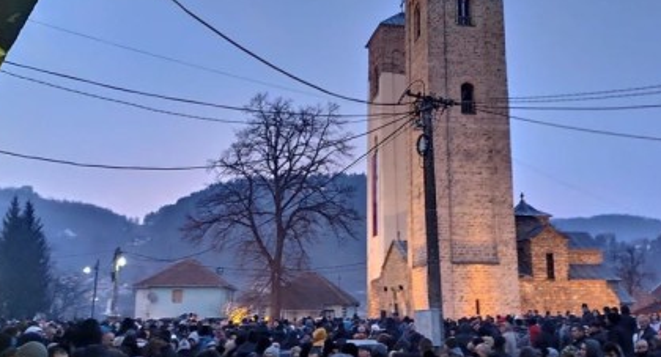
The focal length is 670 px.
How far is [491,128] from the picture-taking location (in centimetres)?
3972

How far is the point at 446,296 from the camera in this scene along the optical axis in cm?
3625

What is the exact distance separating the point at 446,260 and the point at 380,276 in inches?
522

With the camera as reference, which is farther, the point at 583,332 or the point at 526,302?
the point at 526,302

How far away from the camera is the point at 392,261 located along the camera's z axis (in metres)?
45.6

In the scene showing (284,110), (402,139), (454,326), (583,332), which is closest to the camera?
(583,332)

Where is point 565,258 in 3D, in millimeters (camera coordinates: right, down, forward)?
(14950, 5090, 42303)

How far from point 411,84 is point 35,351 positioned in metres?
38.5

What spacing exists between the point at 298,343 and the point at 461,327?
5.69 meters

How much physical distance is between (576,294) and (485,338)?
34.6 metres

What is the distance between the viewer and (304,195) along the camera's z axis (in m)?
36.7

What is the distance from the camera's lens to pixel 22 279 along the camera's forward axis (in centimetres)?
6234

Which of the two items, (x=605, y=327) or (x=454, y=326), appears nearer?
(x=605, y=327)

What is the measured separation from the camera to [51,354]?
665 centimetres

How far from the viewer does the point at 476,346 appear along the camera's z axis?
31.2 ft

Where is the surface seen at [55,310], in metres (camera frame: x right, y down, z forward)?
(-30.60, 14.74, 75.04)

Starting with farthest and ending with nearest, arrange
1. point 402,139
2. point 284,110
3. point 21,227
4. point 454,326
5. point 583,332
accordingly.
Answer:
point 21,227
point 402,139
point 284,110
point 454,326
point 583,332

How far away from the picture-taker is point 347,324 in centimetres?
2016

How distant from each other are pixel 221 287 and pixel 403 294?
2520 cm

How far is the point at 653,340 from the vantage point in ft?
37.5

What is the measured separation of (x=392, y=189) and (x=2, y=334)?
45491mm

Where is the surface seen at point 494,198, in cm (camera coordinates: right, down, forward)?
(957, 118, 3876)
